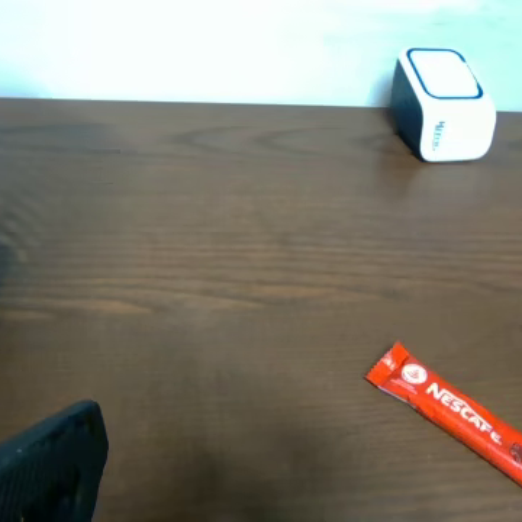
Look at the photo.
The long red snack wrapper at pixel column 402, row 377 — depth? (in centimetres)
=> Approx. 28.1 centimetres
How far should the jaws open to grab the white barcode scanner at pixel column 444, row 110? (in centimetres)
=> Approx. 12.0 centimetres
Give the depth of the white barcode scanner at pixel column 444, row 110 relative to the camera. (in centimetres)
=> Approx. 48.3 centimetres
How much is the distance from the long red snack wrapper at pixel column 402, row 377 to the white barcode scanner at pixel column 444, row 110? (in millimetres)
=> Approx. 311 millimetres
